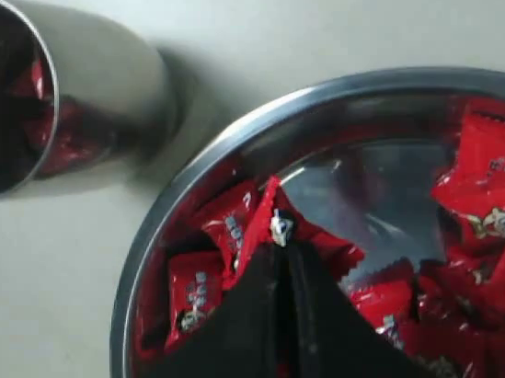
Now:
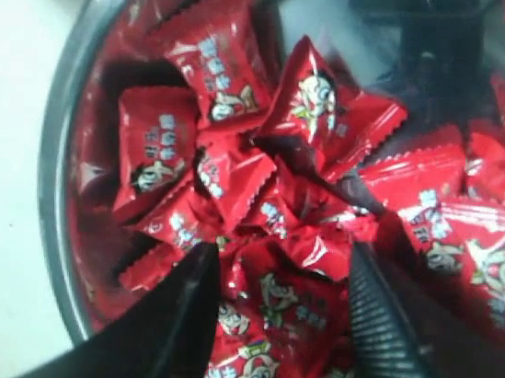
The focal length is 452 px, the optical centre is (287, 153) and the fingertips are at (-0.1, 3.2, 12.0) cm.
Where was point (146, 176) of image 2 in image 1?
[187, 319]
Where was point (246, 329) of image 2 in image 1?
out of view
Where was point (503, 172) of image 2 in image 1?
[439, 304]
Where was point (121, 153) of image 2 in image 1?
[170, 303]
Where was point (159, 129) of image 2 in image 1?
[195, 283]
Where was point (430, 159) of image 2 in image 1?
[387, 291]
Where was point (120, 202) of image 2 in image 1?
[168, 342]
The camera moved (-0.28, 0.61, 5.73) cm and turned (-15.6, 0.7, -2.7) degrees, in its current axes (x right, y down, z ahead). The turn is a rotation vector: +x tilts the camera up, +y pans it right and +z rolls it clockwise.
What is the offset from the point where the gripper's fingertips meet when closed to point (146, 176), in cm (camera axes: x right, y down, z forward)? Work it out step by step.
In image 1: (187, 319)
Lens distortion: small
Without the rotation = (187, 319) rotated by (15.6, -0.7, 2.7) degrees = (183, 185)
Parallax in x = 183 - 146 = 37 px
Pixels from centre = 183 - 287 = -104 px
Depth = (focal length · move right - pixels from centre · move ahead) / parallax = (452 · (-0.28) - (-104) · 5.73) / 37 = (-126.56 - (-595.92)) / 37 = 469.36 / 37 = 12.7 cm
Right of the camera = (x - centre x) · depth / focal length = (146 - 287) · 12.7 / 452 = -4.0 cm
Down from the camera = (y - centre y) · depth / focal length = (176 - 153) · 12.7 / 452 = 0.6 cm
Offset = (right, down, depth) - fingertips = (-4.0, 0.6, 12.7) - (-0.1, 3.2, 12.0) = (-3.9, -2.6, 0.7) cm
If I closed now, would that point be between the fingertips? no
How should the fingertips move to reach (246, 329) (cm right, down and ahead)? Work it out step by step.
In image 1: out of view, so can't triangulate
Estimated depth ≈ 14.2 cm
Right of the camera = (x - centre x) · depth / focal length = (246 - 287) · 14.2 / 452 = -1.3 cm
Down from the camera = (y - centre y) · depth / focal length = (329 - 153) · 14.2 / 452 = 5.5 cm
Offset = (right, down, depth) - fingertips = (-1.3, 5.5, 14.2) - (-0.1, 3.2, 12.0) = (-1.2, 2.3, 2.2) cm
If I closed now, would that point be between the fingertips? no
